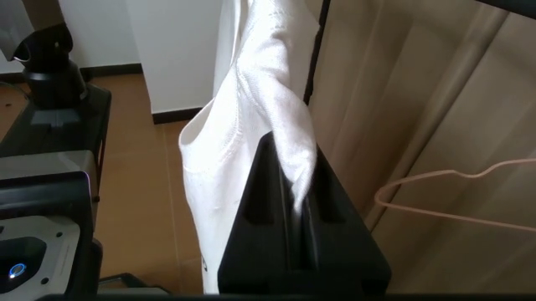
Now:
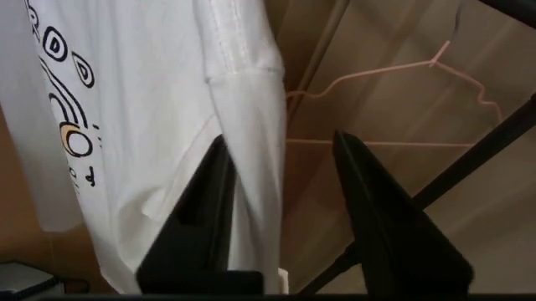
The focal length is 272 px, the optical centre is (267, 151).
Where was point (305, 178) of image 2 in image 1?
[423, 237]
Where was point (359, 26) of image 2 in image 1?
[495, 79]
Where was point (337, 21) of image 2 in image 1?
[463, 74]
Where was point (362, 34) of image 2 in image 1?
[499, 88]
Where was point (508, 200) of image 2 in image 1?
out of view
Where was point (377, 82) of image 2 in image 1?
[524, 140]
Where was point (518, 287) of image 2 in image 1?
out of view
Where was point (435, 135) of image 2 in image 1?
out of view
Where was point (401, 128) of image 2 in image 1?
out of view
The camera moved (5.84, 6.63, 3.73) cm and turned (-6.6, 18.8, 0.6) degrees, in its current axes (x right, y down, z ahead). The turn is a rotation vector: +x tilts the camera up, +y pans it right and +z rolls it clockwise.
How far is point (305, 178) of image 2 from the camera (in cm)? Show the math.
Same point in image 1: (423, 237)
Lens distortion: small
Corrected for the turn = (423, 237) rotated by (6.6, -18.8, -0.6) degrees = (318, 195)
Parallax in y = 195 - 178 = 17 px
Pixels from centre = 195 - 151 = 44 px
Depth = (focal length * move down - pixels from centre * move ahead) / parallax = (272 * 6.63 - 44 * 3.73) / 17 = (1803.36 - 164.12) / 17 = 1639.24 / 17 = 96.4 cm
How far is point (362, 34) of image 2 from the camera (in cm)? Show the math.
Same point in image 1: (499, 88)
Lens distortion: small
Corrected for the turn = (499, 88) rotated by (6.6, -18.8, -0.6) degrees = (379, 67)
Parallax in y = 67 - 34 = 33 px
Pixels from centre = 67 - 151 = -84 px
Depth = (focal length * move down - pixels from centre * move ahead) / parallax = (272 * 6.63 - (-84) * 3.73) / 33 = (1803.36 - (-313.32)) / 33 = 2116.68 / 33 = 64.1 cm
